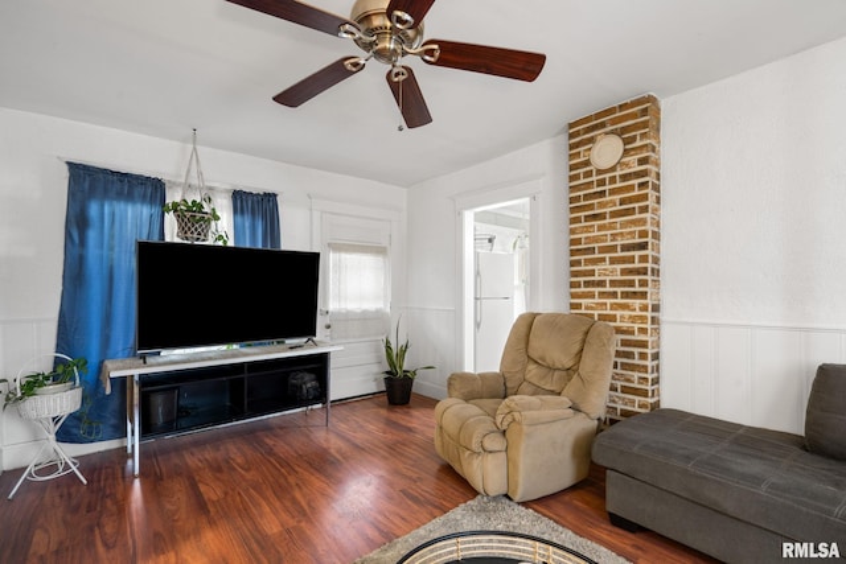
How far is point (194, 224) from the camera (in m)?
3.047
